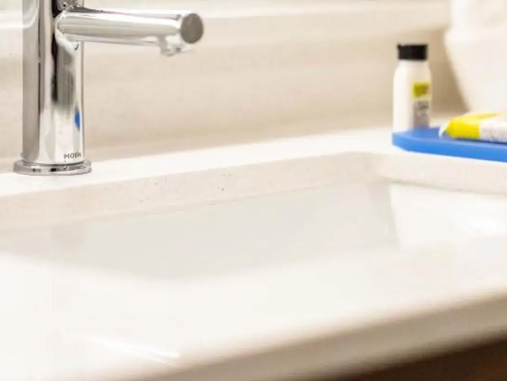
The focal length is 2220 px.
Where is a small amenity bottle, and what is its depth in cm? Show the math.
Location: (412, 88)
Opposite edges: (409, 131), (413, 45)
Size in pixels = √((413 - 409)² + (131 - 45)²) = 86 px
True size ≈ 6.3 cm
Depth = focal length × true size / size in pixels = 2220 × 6.3 / 86 = 162.6 cm
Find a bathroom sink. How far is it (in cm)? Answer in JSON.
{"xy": [263, 215], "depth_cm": 153.1}
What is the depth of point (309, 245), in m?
1.536
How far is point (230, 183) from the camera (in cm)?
152.4
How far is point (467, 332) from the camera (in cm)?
113.1
